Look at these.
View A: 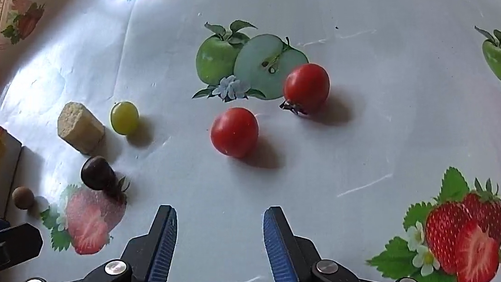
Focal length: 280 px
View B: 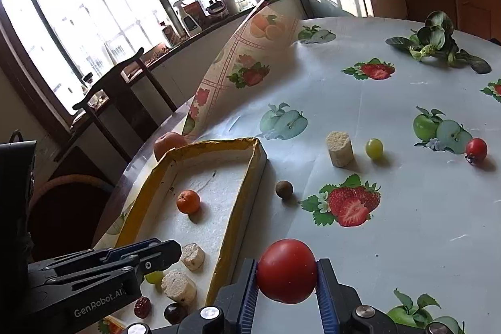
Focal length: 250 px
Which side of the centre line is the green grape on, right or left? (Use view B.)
right
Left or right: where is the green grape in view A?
left
